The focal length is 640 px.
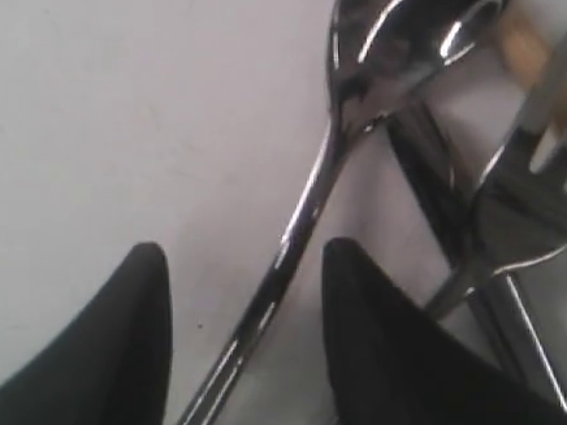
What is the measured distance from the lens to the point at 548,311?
151 millimetres

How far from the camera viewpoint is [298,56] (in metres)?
0.142

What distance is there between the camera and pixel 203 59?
0.141 m

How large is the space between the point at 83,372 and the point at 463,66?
10.2 centimetres

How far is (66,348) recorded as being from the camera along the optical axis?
0.090 m

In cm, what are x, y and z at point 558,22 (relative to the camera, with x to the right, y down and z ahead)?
(6.0, -4.2, 14.3)

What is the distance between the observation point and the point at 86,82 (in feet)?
0.462

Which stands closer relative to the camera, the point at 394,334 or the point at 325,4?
the point at 394,334

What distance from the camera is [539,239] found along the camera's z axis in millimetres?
132

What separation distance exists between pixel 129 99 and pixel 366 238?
0.062 m

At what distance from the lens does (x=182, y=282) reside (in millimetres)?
147

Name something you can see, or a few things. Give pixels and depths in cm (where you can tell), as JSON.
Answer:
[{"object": "fork", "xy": [562, 150]}, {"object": "spoon", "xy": [393, 16], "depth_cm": 13.0}, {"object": "wooden chopstick", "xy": [529, 47], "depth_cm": 13.8}]

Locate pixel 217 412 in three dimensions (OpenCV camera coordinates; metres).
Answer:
(-0.015, 0.044, 0.146)

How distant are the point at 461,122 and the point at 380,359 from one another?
7.2 centimetres

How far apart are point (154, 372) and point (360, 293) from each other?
37 mm

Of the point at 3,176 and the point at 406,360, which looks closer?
the point at 406,360

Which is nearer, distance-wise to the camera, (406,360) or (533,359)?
(406,360)

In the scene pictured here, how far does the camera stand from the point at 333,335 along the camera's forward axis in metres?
0.098
